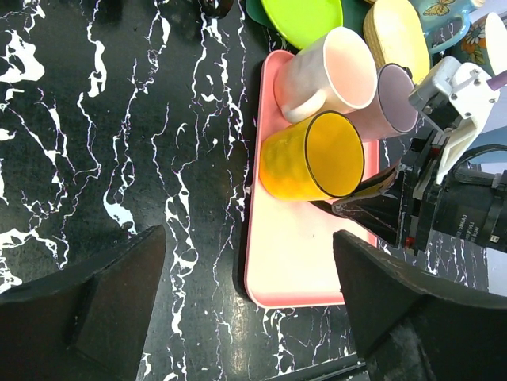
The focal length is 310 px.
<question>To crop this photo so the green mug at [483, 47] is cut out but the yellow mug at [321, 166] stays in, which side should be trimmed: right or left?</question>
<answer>right</answer>
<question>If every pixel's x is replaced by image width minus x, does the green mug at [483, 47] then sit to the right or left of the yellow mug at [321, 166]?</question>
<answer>left</answer>
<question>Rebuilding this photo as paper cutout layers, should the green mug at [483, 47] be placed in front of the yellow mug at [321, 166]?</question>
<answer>no</answer>
